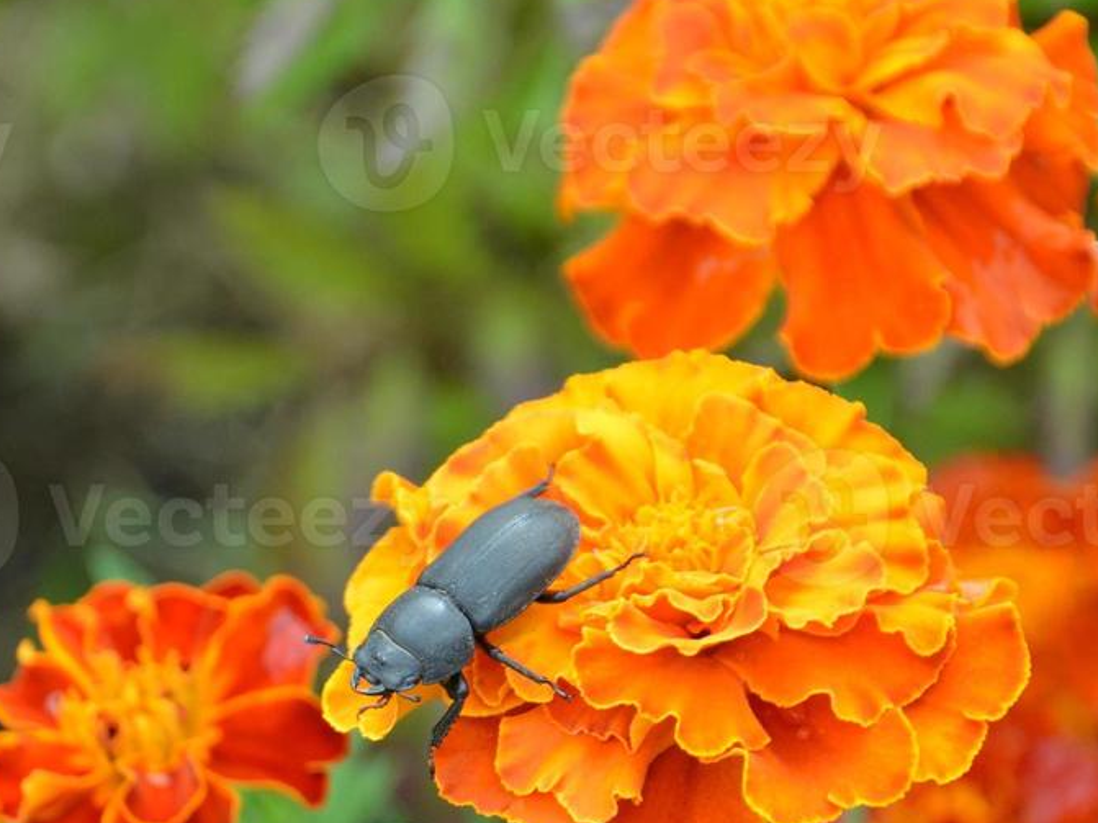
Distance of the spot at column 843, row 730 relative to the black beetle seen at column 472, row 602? 0.032 m
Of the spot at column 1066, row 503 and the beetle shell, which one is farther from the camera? the spot at column 1066, row 503
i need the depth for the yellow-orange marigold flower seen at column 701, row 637 0.283 m
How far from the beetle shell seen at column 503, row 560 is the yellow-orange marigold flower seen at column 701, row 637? 0.018 m
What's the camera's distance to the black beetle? 0.285 m
